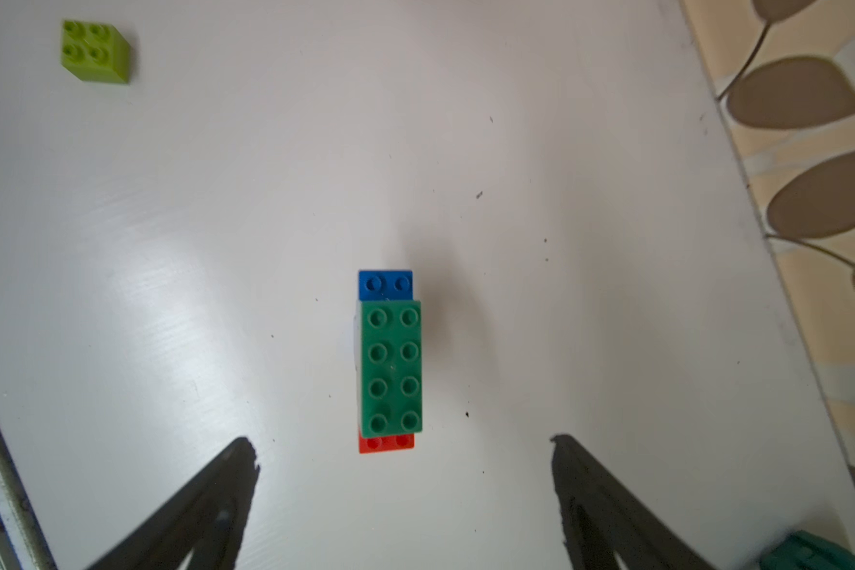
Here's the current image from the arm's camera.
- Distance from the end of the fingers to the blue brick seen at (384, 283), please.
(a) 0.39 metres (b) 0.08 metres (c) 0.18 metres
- b
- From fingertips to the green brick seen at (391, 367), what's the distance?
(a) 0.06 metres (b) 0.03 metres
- a
